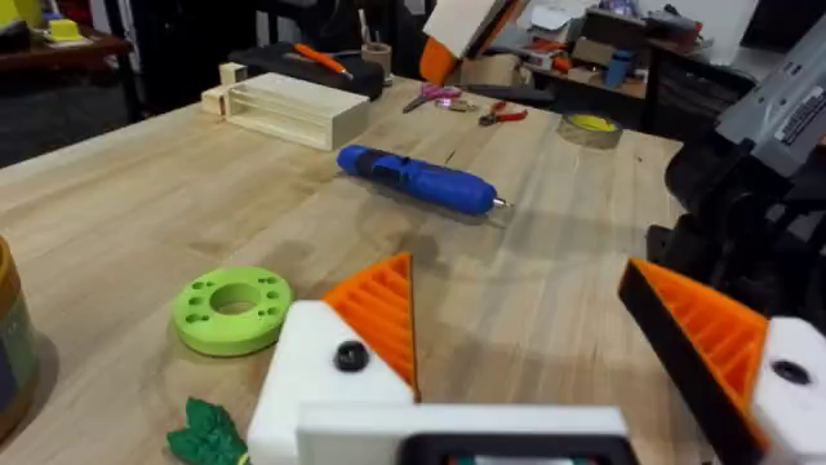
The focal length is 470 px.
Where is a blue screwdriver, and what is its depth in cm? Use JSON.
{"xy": [448, 187], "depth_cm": 54.0}
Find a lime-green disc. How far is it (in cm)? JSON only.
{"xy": [230, 305], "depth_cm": 38.7}
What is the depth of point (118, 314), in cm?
36.9
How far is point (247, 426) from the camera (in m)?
0.302
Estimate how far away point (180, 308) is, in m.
0.354
